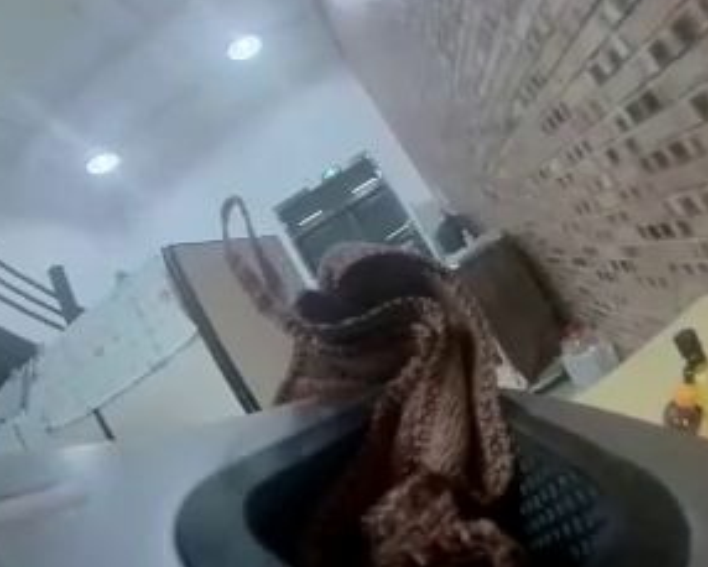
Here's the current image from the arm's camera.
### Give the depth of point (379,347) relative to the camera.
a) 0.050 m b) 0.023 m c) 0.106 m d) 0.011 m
c

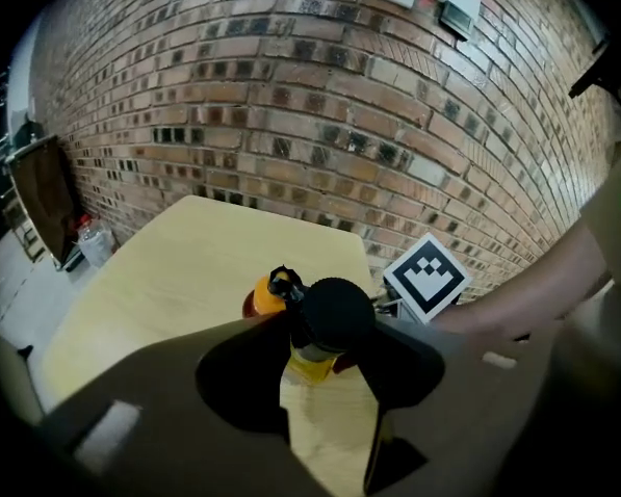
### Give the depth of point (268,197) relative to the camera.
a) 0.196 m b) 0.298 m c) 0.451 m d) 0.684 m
c

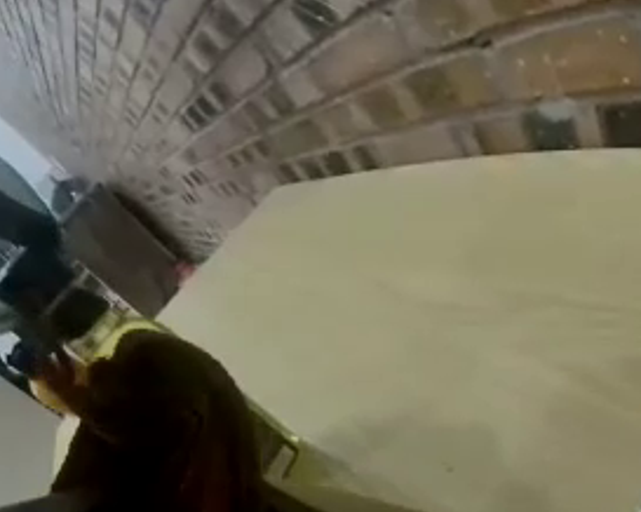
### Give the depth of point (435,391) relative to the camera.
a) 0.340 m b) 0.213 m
b

